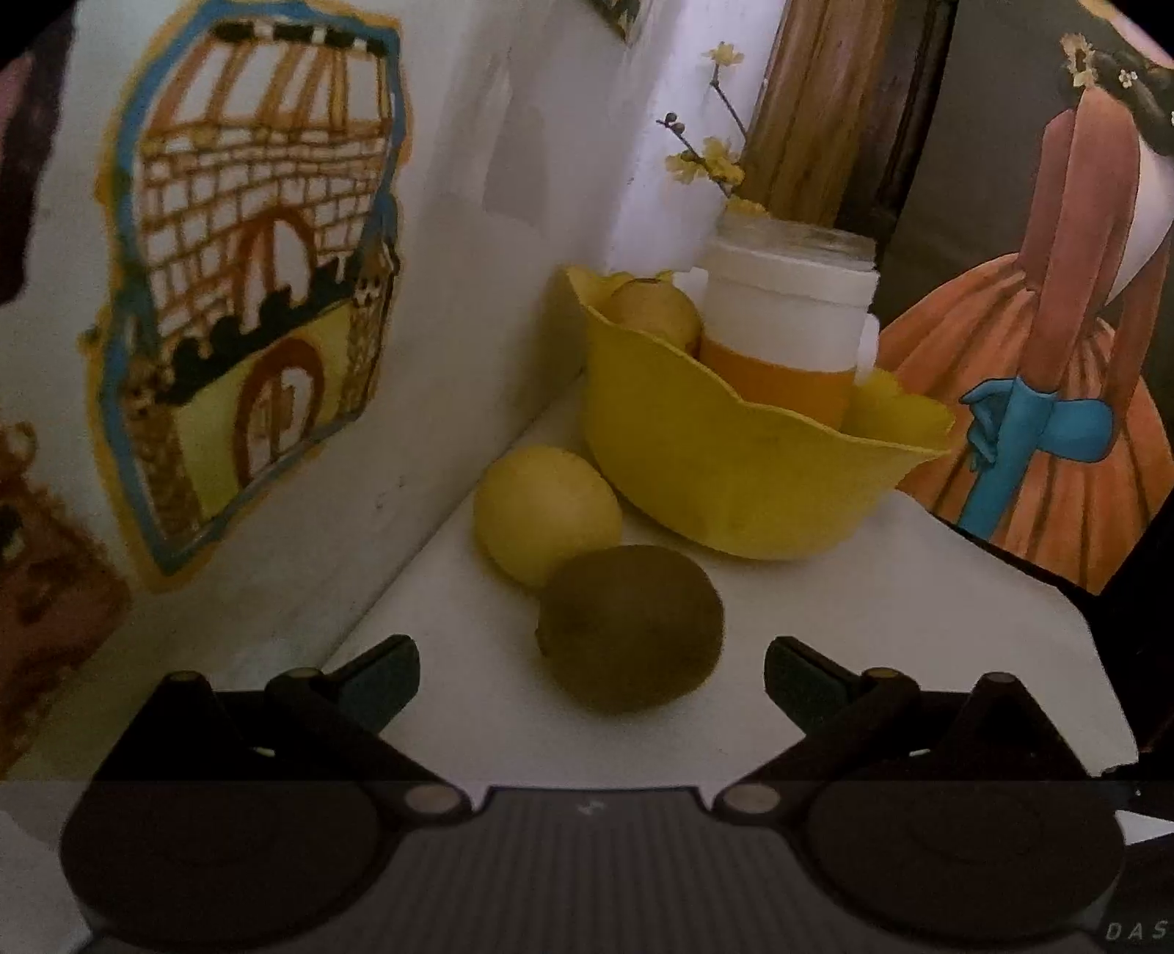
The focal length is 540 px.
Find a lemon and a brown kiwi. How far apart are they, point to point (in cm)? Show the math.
Lemon: pixel (544, 508), depth ≈ 19.0 cm
Brown kiwi: pixel (629, 624), depth ≈ 15.8 cm
Difference in the image plane ≈ 4.4 cm
Depth difference = 19.0 - 15.8 = 3.2 cm
Distance = √(difference in the image plane² + depth difference²) = √(4.4² + 3.2²) = 5.4 cm
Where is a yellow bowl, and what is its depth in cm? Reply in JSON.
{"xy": [743, 478], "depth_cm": 21.0}
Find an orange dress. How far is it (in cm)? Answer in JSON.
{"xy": [1025, 312], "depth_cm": 43.8}
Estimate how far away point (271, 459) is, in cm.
9.4
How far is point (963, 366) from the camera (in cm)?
49.8
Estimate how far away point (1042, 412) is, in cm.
48.3
